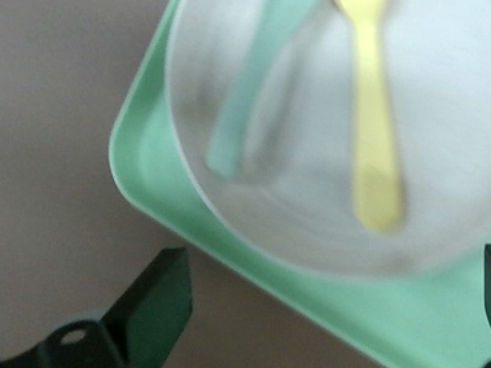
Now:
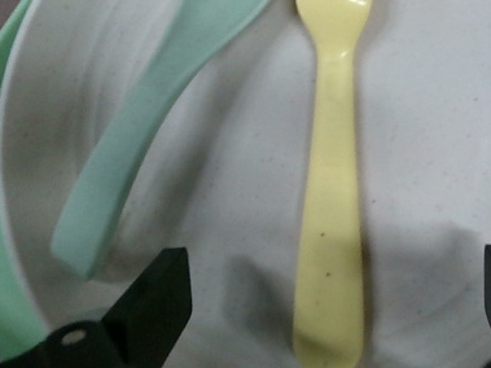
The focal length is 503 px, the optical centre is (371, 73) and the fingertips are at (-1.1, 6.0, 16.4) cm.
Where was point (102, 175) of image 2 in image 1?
[232, 116]
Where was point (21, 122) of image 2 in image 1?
[179, 91]
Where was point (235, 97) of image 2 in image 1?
[304, 62]
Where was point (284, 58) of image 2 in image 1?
[332, 33]
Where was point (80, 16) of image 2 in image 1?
[203, 22]
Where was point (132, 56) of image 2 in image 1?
[237, 43]
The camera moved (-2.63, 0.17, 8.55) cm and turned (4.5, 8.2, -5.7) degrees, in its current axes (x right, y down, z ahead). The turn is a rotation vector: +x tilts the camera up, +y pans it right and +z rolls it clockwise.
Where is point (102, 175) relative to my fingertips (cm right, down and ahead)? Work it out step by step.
Match in image 1: (232, 116)
Lens distortion: small
Corrected for the turn = (232, 116) rotated by (-4.5, -8.2, 5.7) degrees = (143, 141)
Disparity in x = 143 - 102 = 41 px
Pixels from centre = 143 - 371 = -228 px
Depth = (focal length · move right - pixels from centre · move ahead) / disparity = (503 · (-2.63) - (-228) · 8.55) / 41 = (-1322.89 - (-1949.4)) / 41 = 626.51 / 41 = 15.3 cm
Right of the camera = (x - centre x) · depth / focal length = (102 - 371) · 15.3 / 503 = -8.2 cm
Down from the camera = (y - centre y) · depth / focal length = (175 - 73) · 15.3 / 503 = 3.1 cm
From the fingertips = (right, down, depth) - fingertips = (-8.2, 3.1, 15.3) - (-1.1, 6.0, 16.4) = (-7.1, -2.9, -1.1) cm
If I closed now, would that point be between the fingertips? no
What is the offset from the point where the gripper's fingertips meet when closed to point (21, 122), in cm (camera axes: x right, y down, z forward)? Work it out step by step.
Match in image 1: (179, 91)
Lens distortion: small
Corrected for the turn = (179, 91) rotated by (-4.5, -8.2, 5.7) degrees = (87, 109)
Disparity in x = 87 - 21 = 66 px
Pixels from centre = 87 - 371 = -284 px
Depth = (focal length · move right - pixels from centre · move ahead) / disparity = (503 · (-2.63) - (-284) · 8.55) / 66 = (-1322.89 - (-2428.2)) / 66 = 1105.31 / 66 = 16.7 cm
Right of the camera = (x - centre x) · depth / focal length = (21 - 371) · 16.7 / 503 = -11.6 cm
Down from the camera = (y - centre y) · depth / focal length = (122 - 73) · 16.7 / 503 = 1.6 cm
From the fingertips = (right, down, depth) - fingertips = (-11.6, 1.6, 16.7) - (-1.1, 6.0, 16.4) = (-10.5, -4.4, 0.3) cm
If I closed now, would that point be between the fingertips? no
